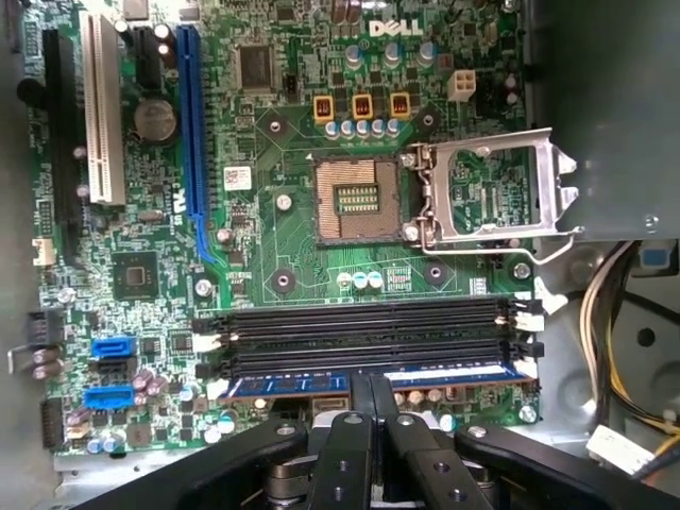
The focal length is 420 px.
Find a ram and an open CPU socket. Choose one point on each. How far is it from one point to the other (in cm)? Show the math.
Ram: pixel (457, 374), depth ≈ 18.8 cm
Open CPU socket: pixel (357, 196), depth ≈ 20.4 cm
Offset in the image plane ≈ 9.4 cm
Depth offset = 20.4 − 18.8 = 1.6 cm
Total distance = √(offset in the image plane² + depth offset²) = √(9.4² + 1.6²) = 9.5 cm
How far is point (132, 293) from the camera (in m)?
0.203
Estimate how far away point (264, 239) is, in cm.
20.4
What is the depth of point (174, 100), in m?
0.200
